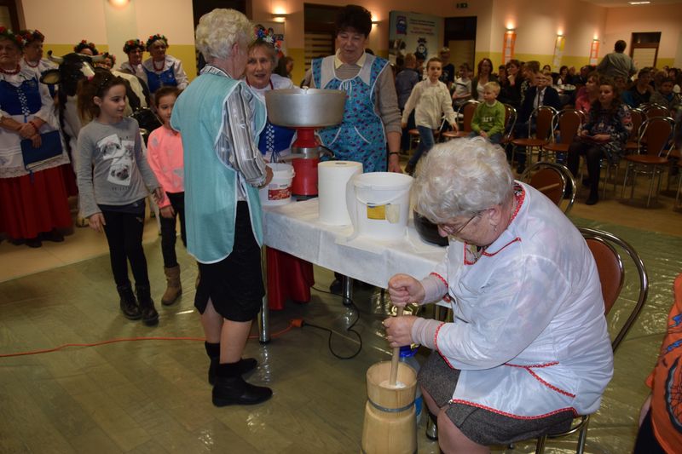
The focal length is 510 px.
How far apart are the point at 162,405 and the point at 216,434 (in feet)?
1.02

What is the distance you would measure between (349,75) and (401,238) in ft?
3.78

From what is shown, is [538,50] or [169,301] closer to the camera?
[169,301]

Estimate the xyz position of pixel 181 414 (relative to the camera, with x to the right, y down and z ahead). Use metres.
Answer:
(-0.62, 0.73, 1.97)

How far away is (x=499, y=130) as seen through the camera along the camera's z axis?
5.55m

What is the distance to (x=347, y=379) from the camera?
2.18 metres

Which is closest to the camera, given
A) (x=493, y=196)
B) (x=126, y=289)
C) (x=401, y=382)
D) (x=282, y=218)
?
(x=493, y=196)

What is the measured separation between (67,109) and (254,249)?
3168 millimetres

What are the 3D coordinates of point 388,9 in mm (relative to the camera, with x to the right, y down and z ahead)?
(1084, -4980, 11586)

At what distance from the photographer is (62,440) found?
183cm

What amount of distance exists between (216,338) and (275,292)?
0.64 metres

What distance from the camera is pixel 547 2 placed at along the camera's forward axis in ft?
49.1

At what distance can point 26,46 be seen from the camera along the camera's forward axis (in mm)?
4195

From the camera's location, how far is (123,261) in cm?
265

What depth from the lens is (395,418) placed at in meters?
1.42

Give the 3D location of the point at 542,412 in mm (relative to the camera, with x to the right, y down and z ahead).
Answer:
(480, 442, 1204)

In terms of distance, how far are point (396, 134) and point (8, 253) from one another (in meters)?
3.03

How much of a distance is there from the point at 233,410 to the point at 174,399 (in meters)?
0.26

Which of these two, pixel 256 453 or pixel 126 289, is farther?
pixel 126 289

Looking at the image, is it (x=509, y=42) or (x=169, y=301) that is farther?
(x=509, y=42)

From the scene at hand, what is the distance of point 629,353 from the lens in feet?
7.79

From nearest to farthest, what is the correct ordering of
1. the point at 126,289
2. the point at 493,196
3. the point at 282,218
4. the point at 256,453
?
the point at 493,196 → the point at 256,453 → the point at 282,218 → the point at 126,289

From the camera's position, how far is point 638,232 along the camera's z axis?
160 inches
